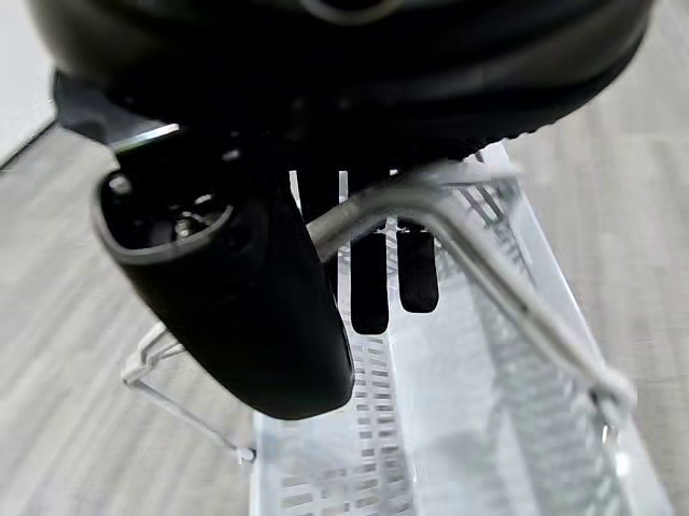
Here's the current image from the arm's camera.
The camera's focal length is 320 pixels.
* **the surface at (318, 413)/the surface at (353, 435) closer to camera:** the surface at (318, 413)
* **the surface at (582, 252) range from camera:** 0.690 metres
* **the surface at (438, 373) depth estimate:** 0.360 metres
* **the surface at (365, 432) depth value:** 0.332 metres
* **the surface at (89, 363) observed depth:** 0.846 metres
* **the surface at (436, 384) depth value:** 0.357 metres
* **Euclidean the surface at (438, 373)–the surface at (318, 413):** 0.303 metres
* **dist the surface at (353, 435) to the surface at (582, 252):** 0.650 metres
